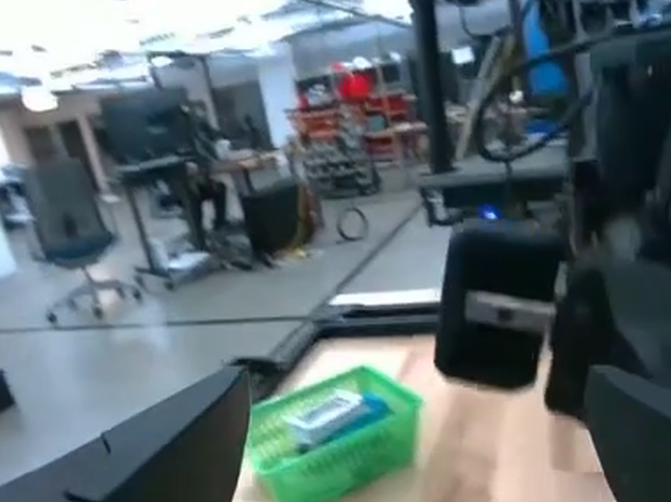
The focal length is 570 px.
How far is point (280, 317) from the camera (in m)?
3.535
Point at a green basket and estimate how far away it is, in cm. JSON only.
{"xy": [307, 478], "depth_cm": 45.4}
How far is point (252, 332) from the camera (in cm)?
339.6
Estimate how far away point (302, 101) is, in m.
5.504
